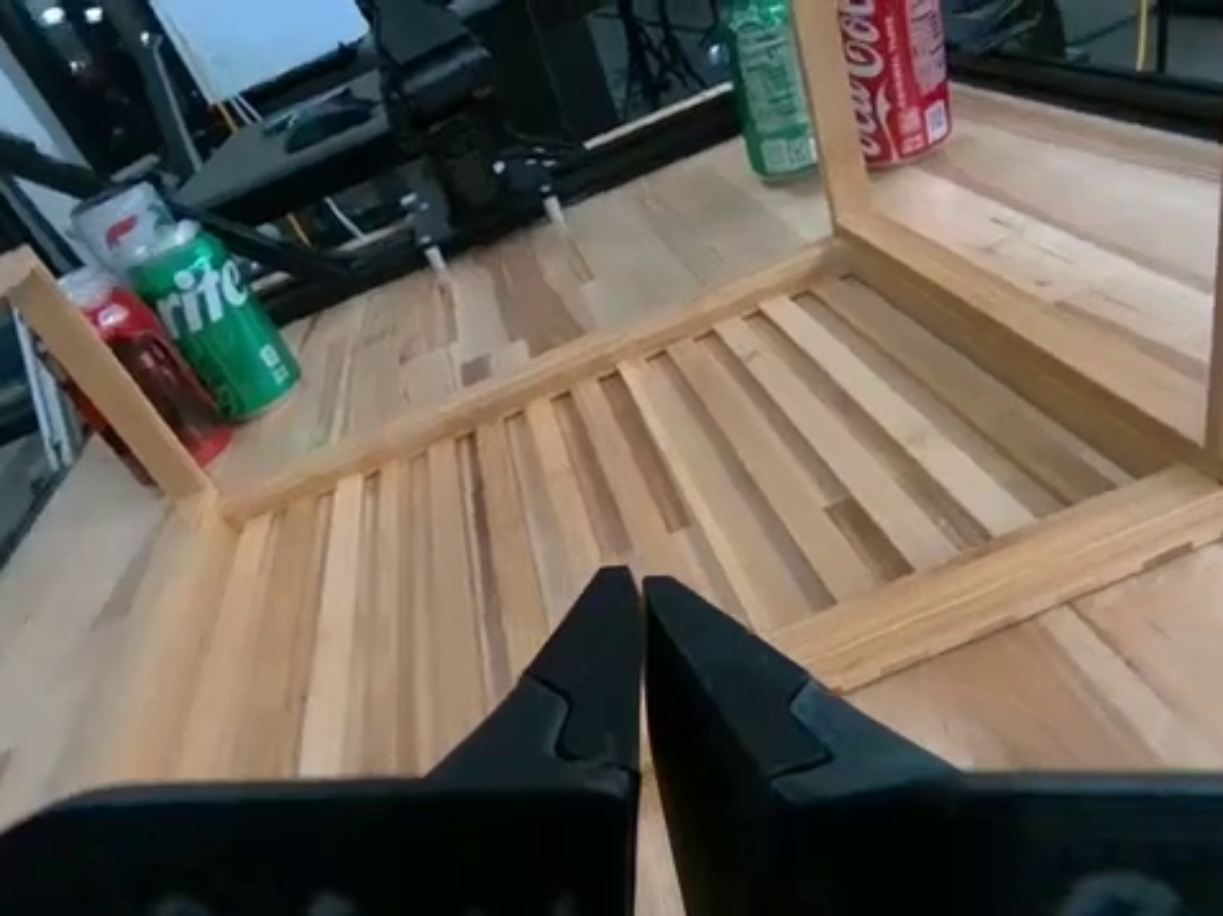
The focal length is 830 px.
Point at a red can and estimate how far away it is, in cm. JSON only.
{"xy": [912, 85], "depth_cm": 48.9}
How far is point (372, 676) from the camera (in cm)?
31.7
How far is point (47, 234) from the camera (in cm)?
65.7
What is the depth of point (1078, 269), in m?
0.368
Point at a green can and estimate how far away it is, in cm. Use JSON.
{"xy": [185, 269], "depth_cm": 50.9}
